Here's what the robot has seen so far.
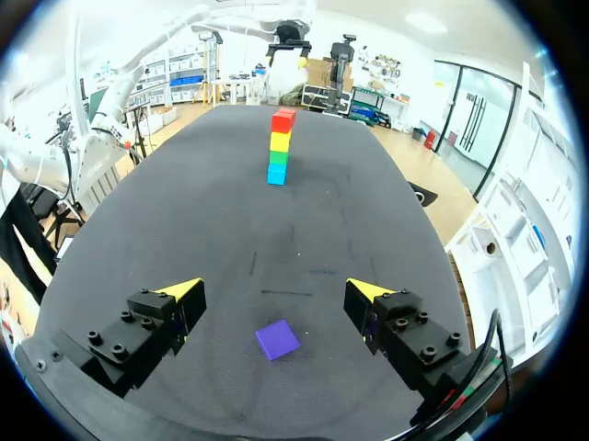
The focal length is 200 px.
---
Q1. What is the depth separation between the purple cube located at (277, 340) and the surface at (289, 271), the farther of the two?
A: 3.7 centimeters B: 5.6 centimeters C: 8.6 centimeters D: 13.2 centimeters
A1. C

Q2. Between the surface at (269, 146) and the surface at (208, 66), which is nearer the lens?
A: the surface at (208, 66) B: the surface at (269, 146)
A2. B

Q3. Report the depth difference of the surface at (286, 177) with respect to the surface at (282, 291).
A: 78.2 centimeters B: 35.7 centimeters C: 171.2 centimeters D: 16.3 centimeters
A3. D

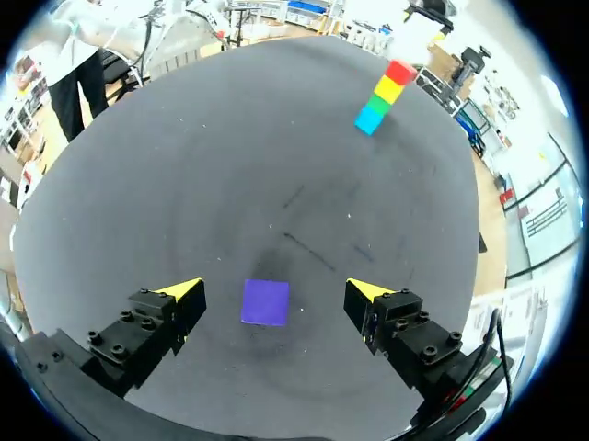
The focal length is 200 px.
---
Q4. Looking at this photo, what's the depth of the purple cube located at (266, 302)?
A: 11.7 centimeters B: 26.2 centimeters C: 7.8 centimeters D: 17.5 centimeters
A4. A

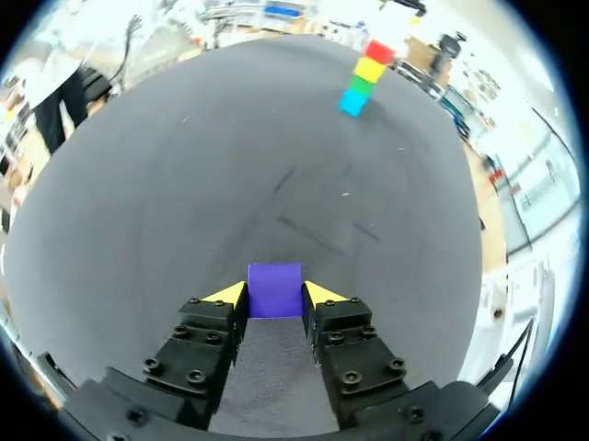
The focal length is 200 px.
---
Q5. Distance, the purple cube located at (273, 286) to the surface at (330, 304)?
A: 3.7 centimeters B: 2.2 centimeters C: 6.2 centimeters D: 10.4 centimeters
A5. A

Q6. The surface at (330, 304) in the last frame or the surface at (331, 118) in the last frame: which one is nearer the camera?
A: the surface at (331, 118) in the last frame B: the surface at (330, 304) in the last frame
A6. B

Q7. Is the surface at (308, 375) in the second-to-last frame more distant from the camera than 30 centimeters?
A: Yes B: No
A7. B

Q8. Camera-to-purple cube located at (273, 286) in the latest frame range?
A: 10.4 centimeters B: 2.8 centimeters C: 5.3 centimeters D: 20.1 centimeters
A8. A

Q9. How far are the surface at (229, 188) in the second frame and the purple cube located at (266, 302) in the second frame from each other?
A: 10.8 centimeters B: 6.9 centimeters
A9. A

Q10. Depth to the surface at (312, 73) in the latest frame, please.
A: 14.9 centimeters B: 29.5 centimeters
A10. B

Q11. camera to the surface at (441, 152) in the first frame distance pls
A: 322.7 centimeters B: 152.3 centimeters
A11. A

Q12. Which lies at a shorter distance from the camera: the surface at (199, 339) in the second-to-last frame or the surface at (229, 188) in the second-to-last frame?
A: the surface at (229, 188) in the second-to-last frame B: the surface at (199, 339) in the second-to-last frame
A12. B

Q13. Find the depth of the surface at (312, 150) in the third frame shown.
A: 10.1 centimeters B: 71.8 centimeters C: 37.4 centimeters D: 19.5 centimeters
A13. D

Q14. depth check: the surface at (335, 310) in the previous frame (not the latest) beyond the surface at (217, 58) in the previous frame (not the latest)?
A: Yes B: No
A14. B

